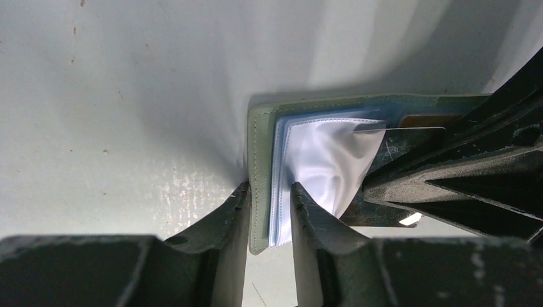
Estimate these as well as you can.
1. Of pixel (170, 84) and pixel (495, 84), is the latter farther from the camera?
yes
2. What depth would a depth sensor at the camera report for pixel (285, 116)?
13.0 cm or so.
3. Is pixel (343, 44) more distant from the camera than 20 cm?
no
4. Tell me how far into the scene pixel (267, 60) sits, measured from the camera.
I'd say 11.3 cm.
